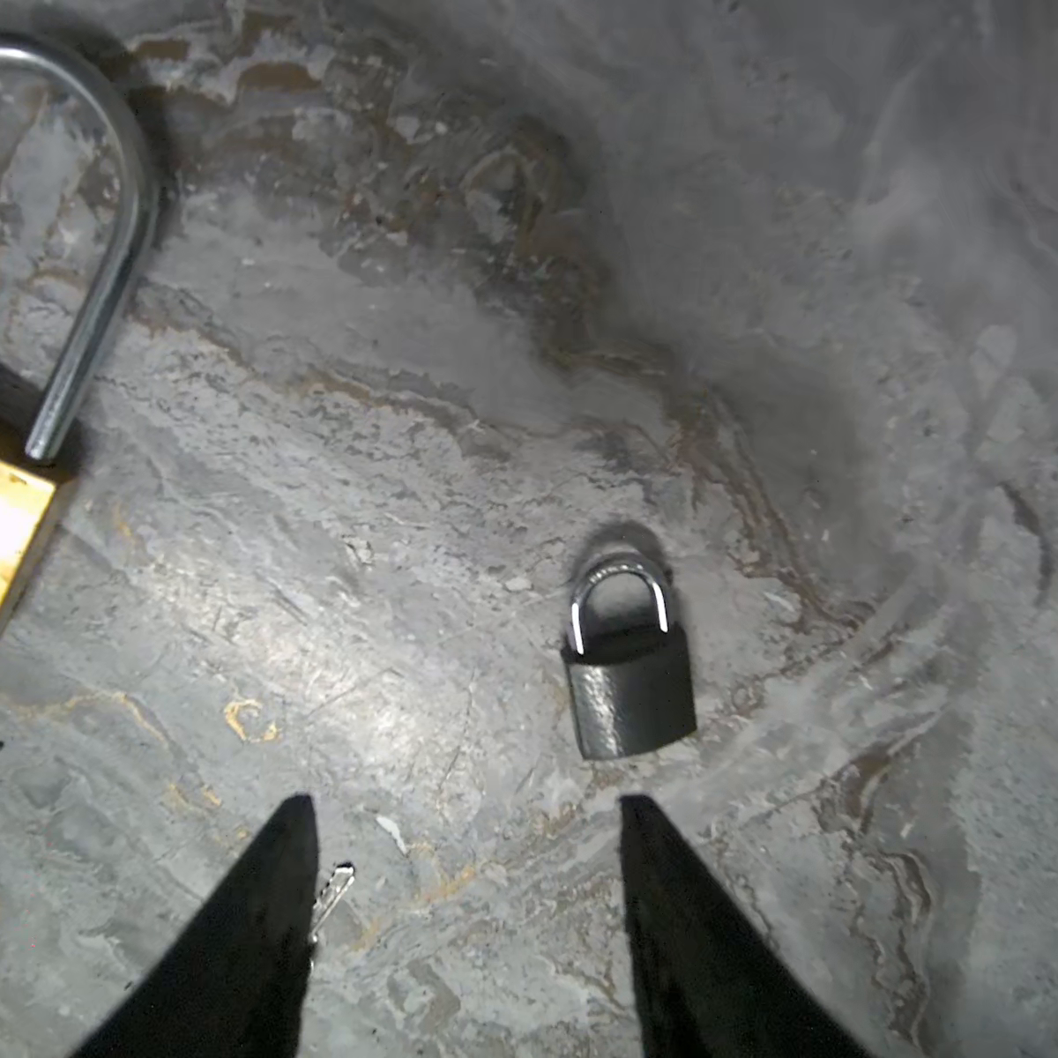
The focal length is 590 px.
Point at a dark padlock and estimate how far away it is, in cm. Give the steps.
Location: (630, 670)
Opposite edges: (610, 555), (642, 753)
Size in pixels = sqrt((642 - 610)**2 + (753 - 555)**2) = 201 px
Actual size ~ 5.1 cm
Depth = focal length * actual size / size in pixels = 590 * 5.1 / 201 = 15.0 cm
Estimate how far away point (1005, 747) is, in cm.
18.0
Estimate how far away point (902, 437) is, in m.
0.151
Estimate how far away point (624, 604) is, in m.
0.156
